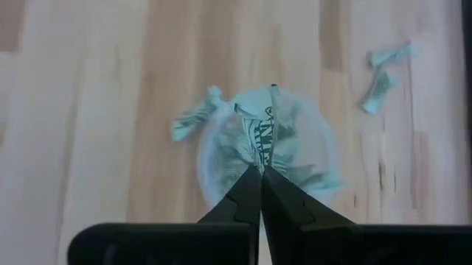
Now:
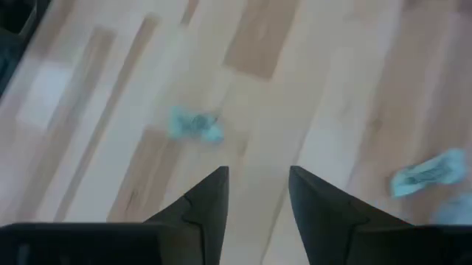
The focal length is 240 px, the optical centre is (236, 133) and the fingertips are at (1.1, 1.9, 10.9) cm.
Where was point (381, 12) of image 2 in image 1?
out of view
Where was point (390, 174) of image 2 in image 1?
[169, 121]
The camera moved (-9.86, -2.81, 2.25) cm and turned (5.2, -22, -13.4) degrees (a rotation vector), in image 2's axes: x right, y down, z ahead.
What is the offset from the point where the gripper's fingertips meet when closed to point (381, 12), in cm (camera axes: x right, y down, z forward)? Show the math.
Same point in image 1: out of view, so can't triangulate
Estimated depth ≈ 21.7 cm
Right of the camera ≈ 13.3 cm
Down from the camera ≈ -11.1 cm
From the fingertips = (right, down, depth) − fingertips = (13.3, -11.1, 21.7) − (1.1, 1.9, 10.9) = (12.2, -13.0, 10.8) cm
Is that point where the fingertips would close? no
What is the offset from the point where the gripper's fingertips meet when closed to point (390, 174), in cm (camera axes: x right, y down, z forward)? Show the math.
Same point in image 1: (169, 121)
Lens distortion: small
Without the rotation = (169, 121) rotated by (-5.2, 22, 13.4) degrees = (264, 139)
Disparity in x = 264 − 390 = -126 px
Pixels from centre = 264 − 236 = 28 px
Depth = (focal length × move right − pixels from centre × move ahead) ÷ disparity = (240 × (-9.86) − 28 × 2.25) ÷ (-126) = (-2366.4 − 63) ÷ (-126) = -2429.4 ÷ (-126) = 19.3 cm
Right of the camera = (x − centre x) × depth ÷ focal length = (390 − 236) × 19.3 ÷ 240 = 12.4 cm
Down from the camera = (y − centre y) × depth ÷ focal length = (174 − 133) × 19.3 ÷ 240 = 3.3 cm
From the fingertips = (right, down, depth) − fingertips = (12.4, 3.3, 19.3) − (1.1, 1.9, 10.9) = (11.3, 1.4, 8.4) cm
Is that point where the fingertips would close? no
